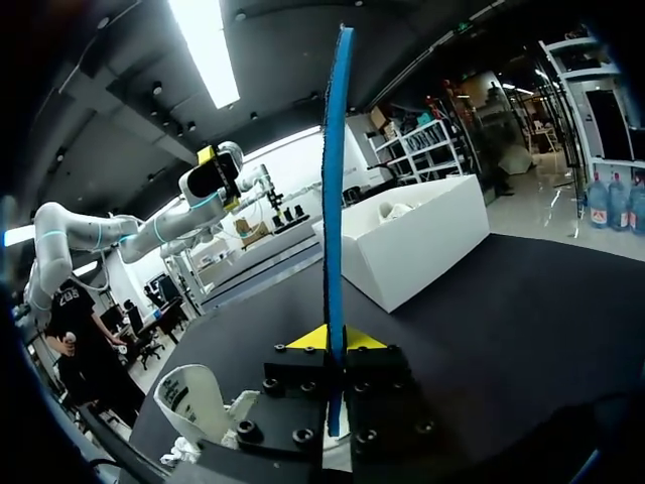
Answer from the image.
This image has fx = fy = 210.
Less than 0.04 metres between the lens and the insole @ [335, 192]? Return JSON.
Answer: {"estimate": false}
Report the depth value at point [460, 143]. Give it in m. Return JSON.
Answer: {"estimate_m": 2.448}
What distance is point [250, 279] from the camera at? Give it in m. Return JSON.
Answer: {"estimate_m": 1.065}
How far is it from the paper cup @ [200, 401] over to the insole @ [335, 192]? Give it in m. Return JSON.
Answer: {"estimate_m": 0.170}
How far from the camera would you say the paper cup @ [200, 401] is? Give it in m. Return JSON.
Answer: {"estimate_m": 0.100}
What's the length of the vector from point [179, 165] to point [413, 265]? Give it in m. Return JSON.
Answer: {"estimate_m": 5.471}
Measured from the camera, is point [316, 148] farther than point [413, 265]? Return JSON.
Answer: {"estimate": true}
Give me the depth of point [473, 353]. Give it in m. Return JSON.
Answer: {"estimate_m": 0.184}
